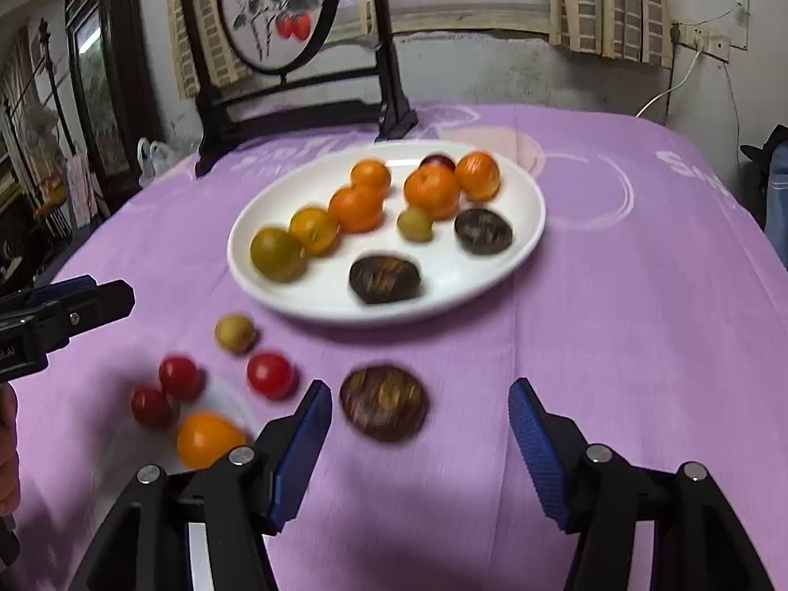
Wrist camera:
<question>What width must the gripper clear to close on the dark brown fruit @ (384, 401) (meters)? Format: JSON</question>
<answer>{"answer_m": 0.044}</answer>
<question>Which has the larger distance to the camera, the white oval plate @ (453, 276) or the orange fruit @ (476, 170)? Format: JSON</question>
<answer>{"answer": "orange fruit"}</answer>
